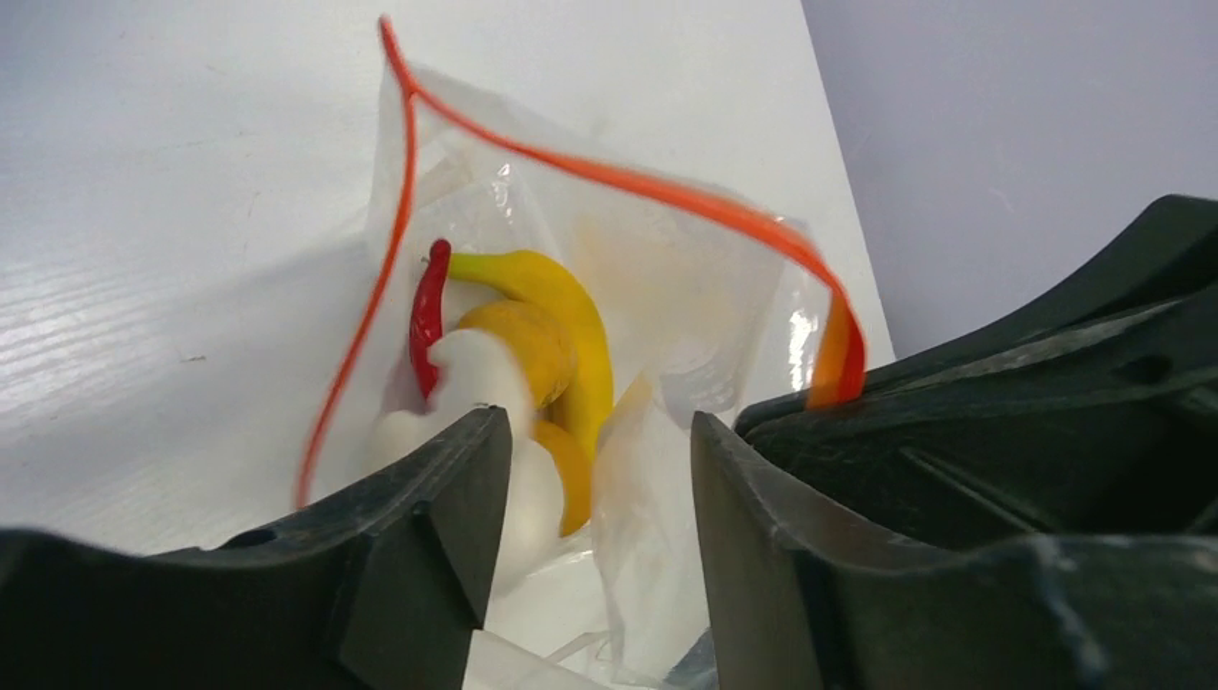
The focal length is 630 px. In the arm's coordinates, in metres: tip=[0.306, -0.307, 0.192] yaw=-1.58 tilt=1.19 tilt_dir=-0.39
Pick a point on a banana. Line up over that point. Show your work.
Banana: at (522, 273)
Where the gripper would land: (341, 430)
Offset right in the image ~ 0.079 m
Offset up in the image ~ 0.084 m
Image right, in the arm's axes = (cos(yaw), sin(yaw)) = (cos(-1.58), sin(-1.58)) = (-0.009, -1.000)
Image up, in the arm's axes = (-sin(yaw), cos(yaw)) = (1.000, -0.009)
Move = offset right * image right + offset up * image up = 0.079 * (-0.009, -1.000) + 0.084 * (1.000, -0.009) = (0.083, -0.080) m
Target = tip + move = (0.306, -0.307) + (0.083, -0.080) = (0.389, -0.387) m
Distance to move = sqrt(0.083**2 + (-0.080)**2) = 0.115 m
Lined up before moving (within 0.02 m)? 0.115 >= 0.02, so no
